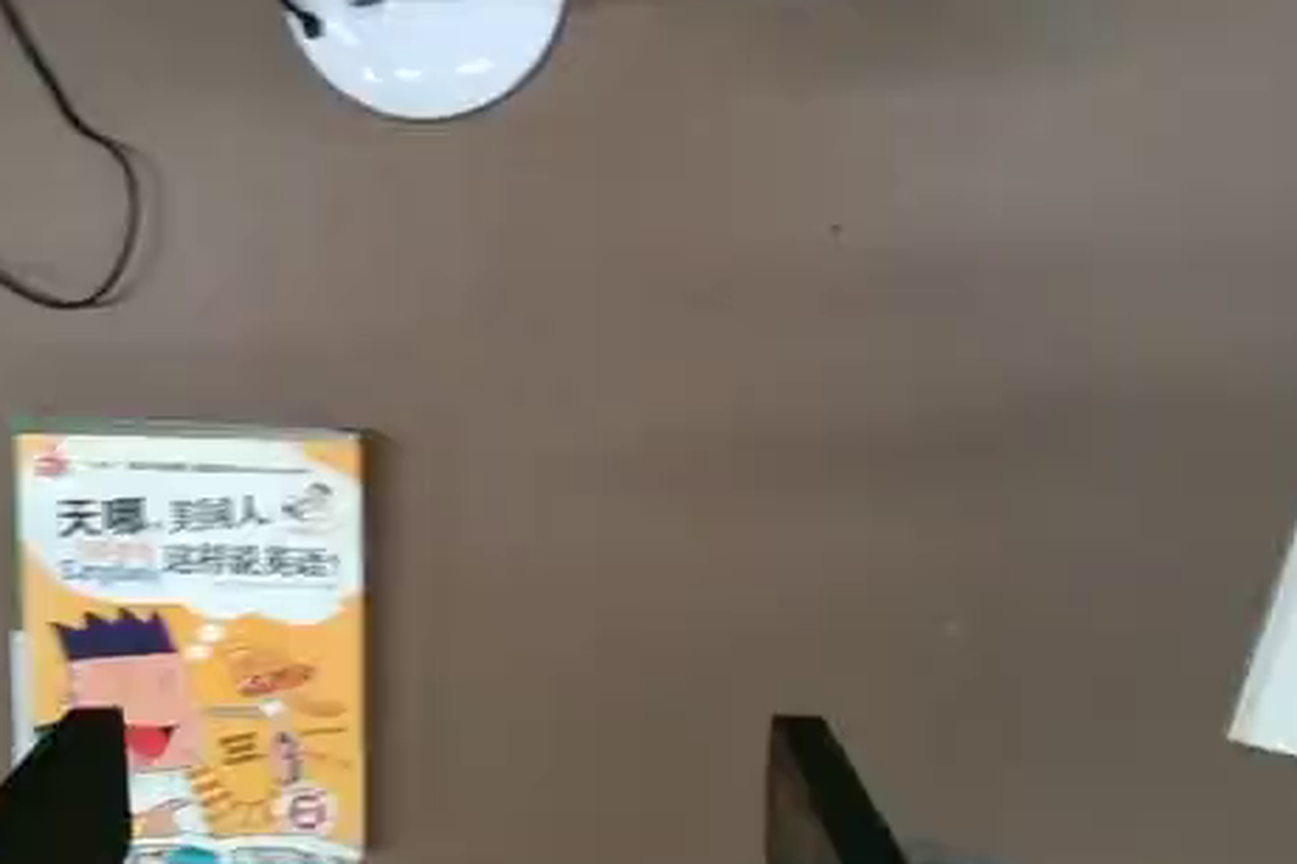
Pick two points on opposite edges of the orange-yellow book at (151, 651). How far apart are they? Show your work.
Actual span: about 18.5 cm
Endpoints: (18, 651), (367, 651)
Apparent span = 367 - 18 = 349 px
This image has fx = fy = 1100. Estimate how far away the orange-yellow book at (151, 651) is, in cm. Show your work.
Distance from the camera = focal length * actual span / apparent span = 1100 * 18.5 / 349 = 58.3 cm
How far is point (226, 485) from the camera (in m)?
0.560
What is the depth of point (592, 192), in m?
0.562
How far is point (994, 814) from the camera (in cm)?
59.5
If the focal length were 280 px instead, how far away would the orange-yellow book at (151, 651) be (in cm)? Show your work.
Distance from the camera = focal length * actual span / apparent span = 280 * 18.5 / 349 = 14.8 cm
